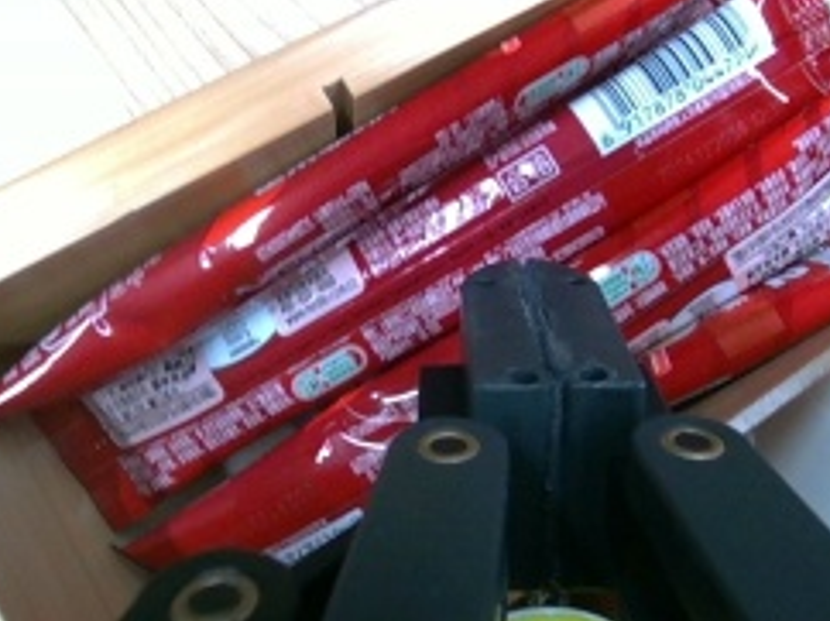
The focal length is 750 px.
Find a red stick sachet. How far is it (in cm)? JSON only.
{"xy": [430, 135], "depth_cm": 10.9}
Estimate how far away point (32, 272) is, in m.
0.10
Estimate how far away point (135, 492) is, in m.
0.12
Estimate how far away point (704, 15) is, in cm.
12.5
